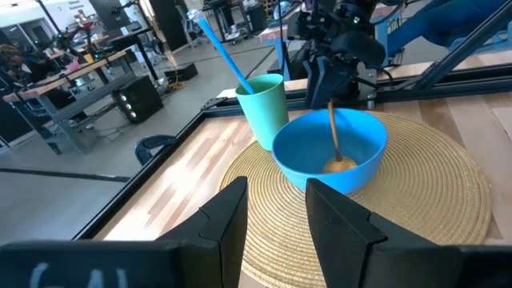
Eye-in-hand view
The arm's lateral step to align the jaws with the bowl at (302, 145) is 60 millimetres right.
From the end effector fingertips to the green cup it is 322 millimetres.
The forward offset of the bowl at (302, 145) from the gripper's fingertips along the gripper's axis is 288 millimetres.
